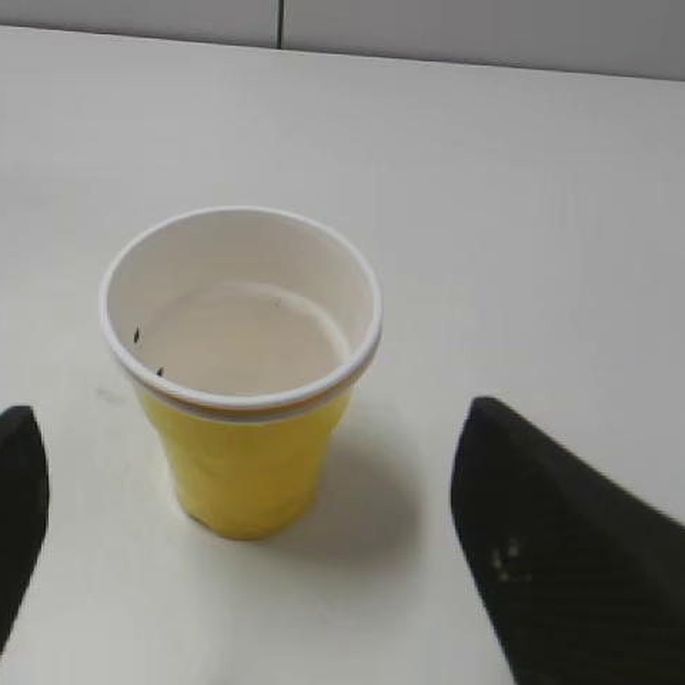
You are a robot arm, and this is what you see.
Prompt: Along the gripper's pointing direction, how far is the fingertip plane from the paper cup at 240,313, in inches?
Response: 3.4 in

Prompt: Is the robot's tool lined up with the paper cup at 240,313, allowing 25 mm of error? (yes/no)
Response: yes

